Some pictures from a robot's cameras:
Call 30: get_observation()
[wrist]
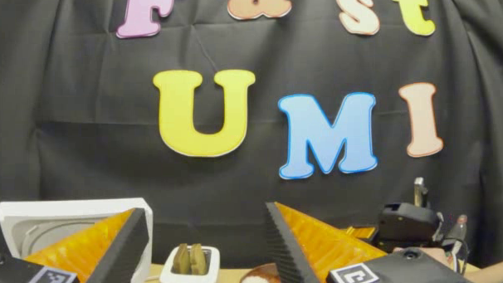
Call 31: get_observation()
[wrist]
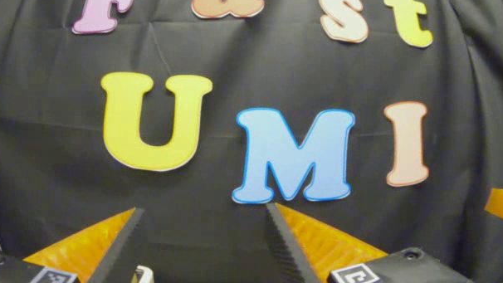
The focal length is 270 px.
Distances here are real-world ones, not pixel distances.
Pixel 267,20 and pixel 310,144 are 462 millimetres apart.
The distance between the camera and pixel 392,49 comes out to 765 millimetres.
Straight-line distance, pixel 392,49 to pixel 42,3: 1398 millimetres.
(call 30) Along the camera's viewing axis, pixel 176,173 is 859 millimetres out.
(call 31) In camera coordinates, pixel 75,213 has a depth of 708 millimetres.
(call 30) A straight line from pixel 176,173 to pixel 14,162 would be 616 millimetres long.
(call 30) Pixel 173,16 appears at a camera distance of 888 millimetres.
